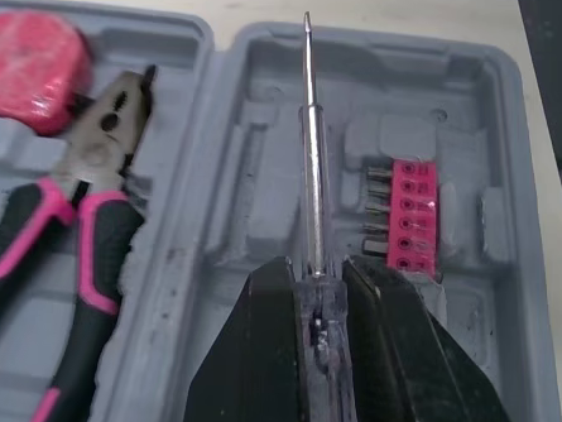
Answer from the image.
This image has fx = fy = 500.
Looking through the camera, the open tool case @ [451, 97] is about 21.4 cm away.
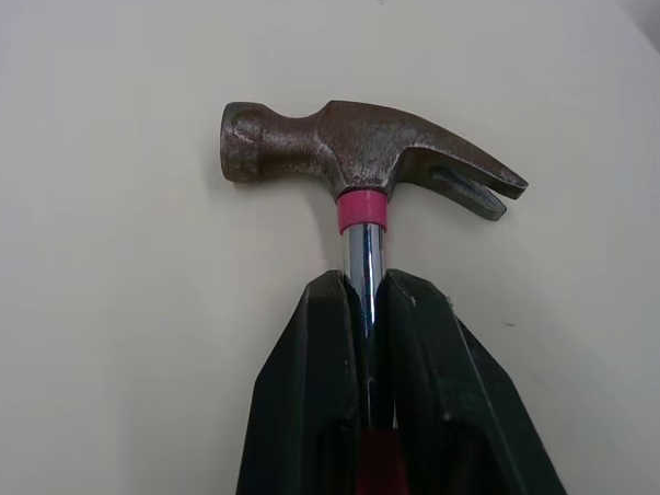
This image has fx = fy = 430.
Looking through the camera, the hammer @ [359, 148] is about 10.4 cm away.
